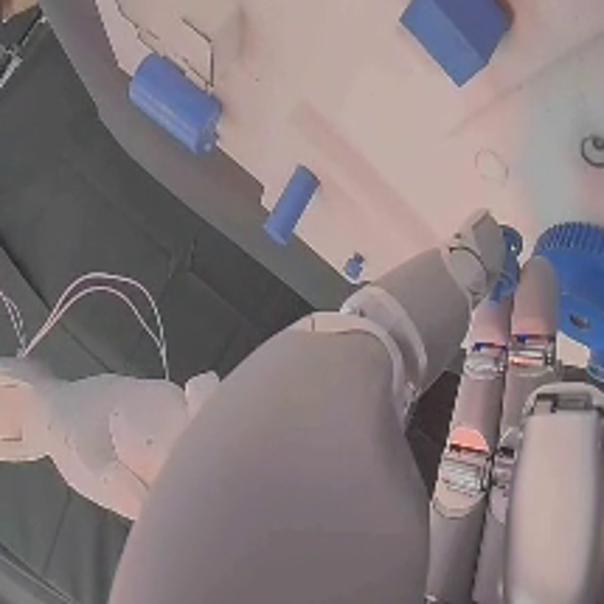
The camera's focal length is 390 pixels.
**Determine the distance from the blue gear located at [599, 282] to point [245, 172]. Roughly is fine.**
approximately 32 centimeters

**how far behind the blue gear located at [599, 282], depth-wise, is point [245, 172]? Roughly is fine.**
approximately 27 centimeters

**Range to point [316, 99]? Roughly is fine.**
approximately 18 centimeters

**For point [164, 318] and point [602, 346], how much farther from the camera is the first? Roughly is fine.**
approximately 118 centimeters

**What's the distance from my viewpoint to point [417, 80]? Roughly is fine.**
approximately 13 centimeters

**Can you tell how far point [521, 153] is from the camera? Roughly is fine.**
approximately 12 centimeters

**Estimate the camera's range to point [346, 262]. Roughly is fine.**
approximately 31 centimeters

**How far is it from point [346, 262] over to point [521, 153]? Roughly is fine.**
approximately 20 centimeters

